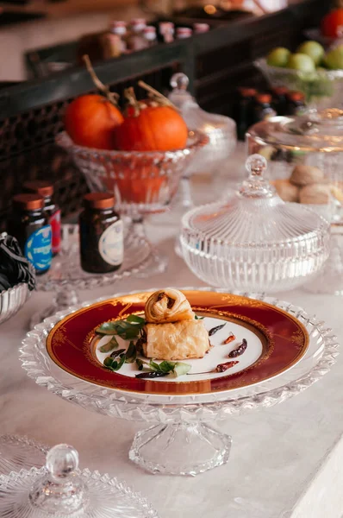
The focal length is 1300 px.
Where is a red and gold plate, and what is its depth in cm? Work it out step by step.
Position in the image: (202, 378)
Opposite edges: (46, 347), (308, 342)
Apparent size = √((308 - 46)² + (347 - 342)²) = 262 px
Actual size ≈ 27.6 cm
Distance from the camera = focal length × actual size / apparent size = 1300 × 27.6 / 262 = 136.9 cm
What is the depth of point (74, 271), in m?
1.668
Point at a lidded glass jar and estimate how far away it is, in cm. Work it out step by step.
Position in the image: (254, 239)
Opposite edges: (180, 237), (328, 241)
Apparent size = √((328 - 180)² + (241 - 237)²) = 148 px
Actual size ≈ 18.7 cm
Distance from the camera = focal length × actual size / apparent size = 1300 × 18.7 / 148 = 164.3 cm
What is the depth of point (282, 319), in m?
1.426
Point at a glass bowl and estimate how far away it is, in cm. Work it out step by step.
Position in the image: (134, 173)
Opposite edges: (78, 167), (180, 176)
Apparent size = √((180 - 78)² + (176 - 167)²) = 102 px
Actual size ≈ 14.4 cm
Distance from the camera = focal length × actual size / apparent size = 1300 × 14.4 / 102 = 183.5 cm
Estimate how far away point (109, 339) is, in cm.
138.8
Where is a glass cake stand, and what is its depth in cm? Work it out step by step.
Position in the image: (183, 407)
Opposite edges: (30, 376), (327, 371)
Apparent size = √((327 - 30)² + (376 - 371)²) = 297 px
Actual size ≈ 30.0 cm
Distance from the camera = focal length × actual size / apparent size = 1300 × 30.0 / 297 = 131.3 cm
